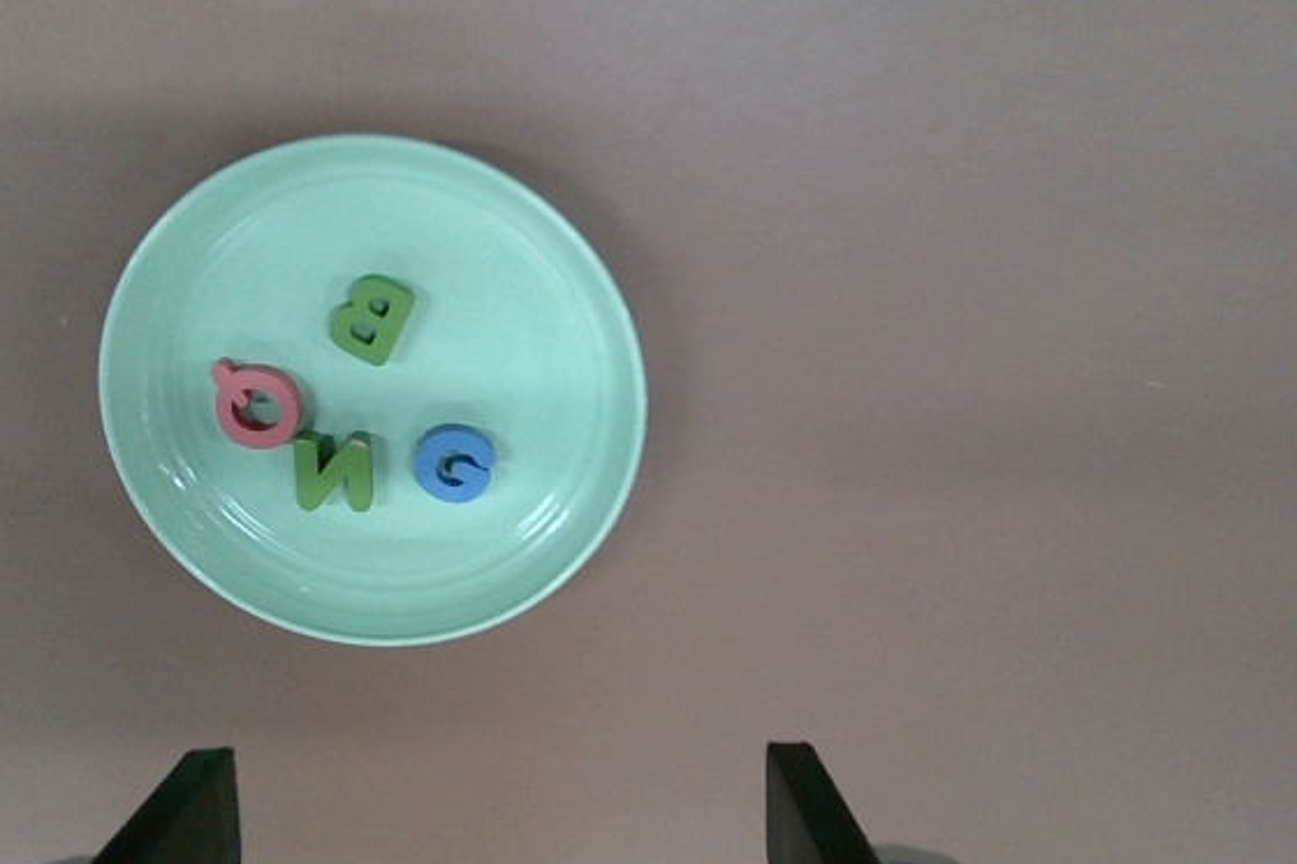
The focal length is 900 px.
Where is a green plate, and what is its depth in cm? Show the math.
Position in the image: (517, 348)
Endpoints: (100, 391), (645, 391)
Span in the image = 645 − 100 = 545 px
Actual span ≈ 19.6 cm
Depth = focal length × actual span ÷ span in the image = 900 × 19.6 ÷ 545 = 32.4 cm
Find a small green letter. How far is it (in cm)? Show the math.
Position in the image: (367, 325)
Endpoints: (352, 352), (388, 280)
Span in the image = √((388 − 352)² + (352 − 280)²) = 80 px
Actual span ≈ 3.1 cm
Depth = focal length × actual span ÷ span in the image = 900 × 3.1 ÷ 80 = 34.9 cm
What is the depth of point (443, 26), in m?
0.30
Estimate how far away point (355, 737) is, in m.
0.41
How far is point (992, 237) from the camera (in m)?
0.34
